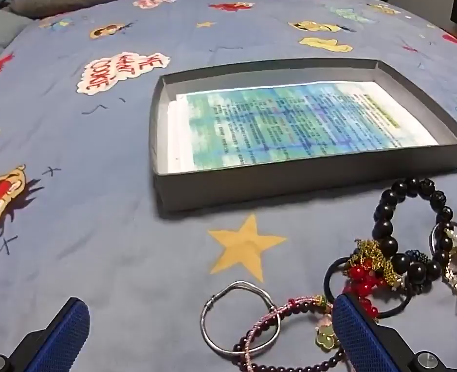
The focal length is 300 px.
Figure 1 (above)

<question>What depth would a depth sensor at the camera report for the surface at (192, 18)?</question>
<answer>64.9 centimeters</answer>
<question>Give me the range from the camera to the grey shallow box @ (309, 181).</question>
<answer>21.5 centimeters</answer>
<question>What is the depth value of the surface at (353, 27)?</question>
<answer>60.7 centimeters</answer>
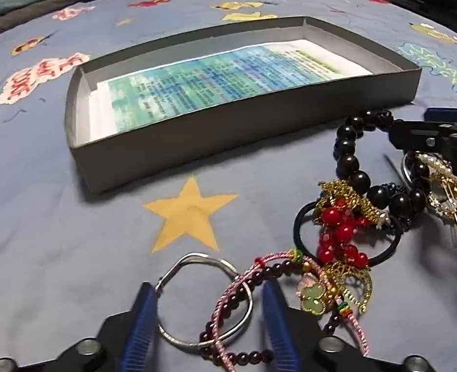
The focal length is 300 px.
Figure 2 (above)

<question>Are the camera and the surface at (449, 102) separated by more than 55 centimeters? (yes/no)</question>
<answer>No</answer>
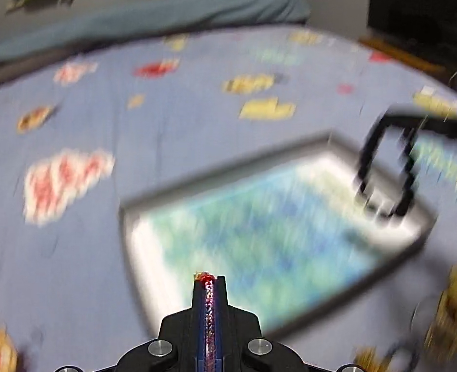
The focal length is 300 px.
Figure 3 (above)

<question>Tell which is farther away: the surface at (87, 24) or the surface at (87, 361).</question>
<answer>The surface at (87, 24)</answer>
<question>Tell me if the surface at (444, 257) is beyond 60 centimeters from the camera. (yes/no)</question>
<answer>No</answer>
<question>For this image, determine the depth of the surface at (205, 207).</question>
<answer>33.9 centimeters</answer>
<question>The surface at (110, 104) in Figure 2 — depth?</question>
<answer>26.2 centimeters</answer>
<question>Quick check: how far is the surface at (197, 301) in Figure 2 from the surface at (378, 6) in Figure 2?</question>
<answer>89.8 centimeters</answer>
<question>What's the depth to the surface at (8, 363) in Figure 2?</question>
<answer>5.6 centimeters</answer>
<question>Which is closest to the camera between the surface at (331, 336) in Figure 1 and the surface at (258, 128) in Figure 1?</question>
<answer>The surface at (331, 336) in Figure 1</answer>
